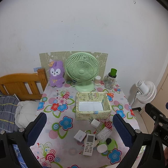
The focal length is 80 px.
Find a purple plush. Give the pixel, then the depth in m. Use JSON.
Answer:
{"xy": [56, 74], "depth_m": 0.619}

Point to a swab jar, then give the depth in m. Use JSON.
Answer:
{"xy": [97, 80], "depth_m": 0.709}

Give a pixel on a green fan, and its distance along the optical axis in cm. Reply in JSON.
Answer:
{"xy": [82, 71], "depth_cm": 48.0}

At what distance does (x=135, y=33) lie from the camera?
514 millimetres

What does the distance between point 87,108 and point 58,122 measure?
0.21m

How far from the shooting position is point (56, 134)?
358 mm

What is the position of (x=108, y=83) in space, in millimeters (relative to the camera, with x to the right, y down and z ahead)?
(215, -5, 668)

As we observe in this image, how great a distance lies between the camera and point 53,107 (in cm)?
50.3

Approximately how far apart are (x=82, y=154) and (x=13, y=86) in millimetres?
992

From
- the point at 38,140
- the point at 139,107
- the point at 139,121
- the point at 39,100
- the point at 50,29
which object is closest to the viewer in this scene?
the point at 38,140

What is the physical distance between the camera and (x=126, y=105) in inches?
21.95

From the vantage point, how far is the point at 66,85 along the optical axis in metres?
0.70

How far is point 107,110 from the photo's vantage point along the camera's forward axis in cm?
40.2

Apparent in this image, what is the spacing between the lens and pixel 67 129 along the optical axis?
39.2 cm

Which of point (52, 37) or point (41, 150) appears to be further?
point (52, 37)

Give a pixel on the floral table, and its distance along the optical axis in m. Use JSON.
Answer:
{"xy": [57, 129], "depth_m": 0.384}

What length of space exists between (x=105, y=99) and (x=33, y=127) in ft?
1.58

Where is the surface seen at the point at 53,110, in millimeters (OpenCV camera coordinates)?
(-204, 175, 487)

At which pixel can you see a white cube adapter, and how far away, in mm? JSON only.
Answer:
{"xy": [95, 123], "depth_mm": 412}

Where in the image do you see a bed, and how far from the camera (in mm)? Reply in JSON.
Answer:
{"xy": [17, 84], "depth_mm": 677}

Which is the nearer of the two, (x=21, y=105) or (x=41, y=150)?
(x=41, y=150)

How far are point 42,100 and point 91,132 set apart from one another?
0.42 meters

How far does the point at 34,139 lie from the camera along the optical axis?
60mm
